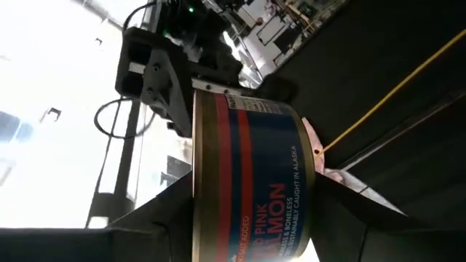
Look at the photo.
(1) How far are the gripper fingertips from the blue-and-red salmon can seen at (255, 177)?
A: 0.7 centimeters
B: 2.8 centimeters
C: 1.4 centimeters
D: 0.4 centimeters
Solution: B
